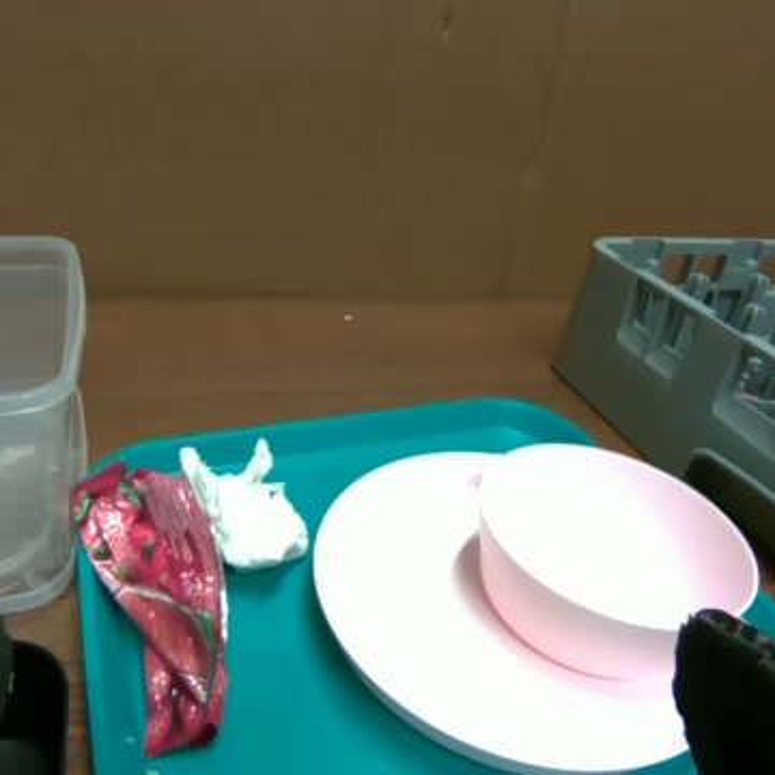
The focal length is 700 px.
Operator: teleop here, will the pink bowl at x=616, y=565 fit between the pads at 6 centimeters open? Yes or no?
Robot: No
